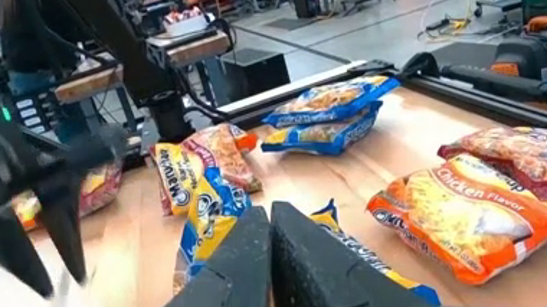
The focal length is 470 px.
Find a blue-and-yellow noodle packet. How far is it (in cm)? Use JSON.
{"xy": [328, 103], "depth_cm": 58.7}
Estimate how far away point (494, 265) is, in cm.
29.7
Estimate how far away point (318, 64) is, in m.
3.56
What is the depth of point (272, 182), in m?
0.56
